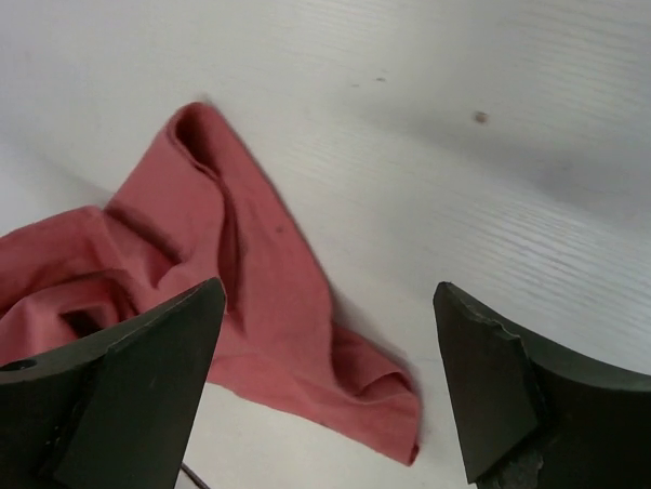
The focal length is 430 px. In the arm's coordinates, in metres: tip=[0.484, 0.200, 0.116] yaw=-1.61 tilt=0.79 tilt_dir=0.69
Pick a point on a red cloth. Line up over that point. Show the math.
Red cloth: pixel (196, 214)
Going straight down, the gripper lands at: (436, 225)
Offset right in the picture ≈ -0.199 m
Offset up in the picture ≈ -0.024 m (measured in the arm's xy plane; from this camera angle, the point appears above the landing spot)
Picture right, in the arm's axes = (cos(yaw), sin(yaw)) = (cos(-1.61), sin(-1.61)) = (-0.039, -0.999)
Picture up, in the arm's axes = (-sin(yaw), cos(yaw)) = (0.999, -0.039)
Move = offset right × picture right + offset up × picture up = -0.199 × (-0.039, -0.999) + (-0.024) × (0.999, -0.039) = (-0.016, 0.200) m
Target = tip + move = (0.484, 0.200) + (-0.016, 0.200) = (0.468, 0.400) m
Length of the move = √((-0.016)² + 0.200²) = 0.201 m
Lined up before moving (within 0.02 m)? 0.201 ≥ 0.02, so no
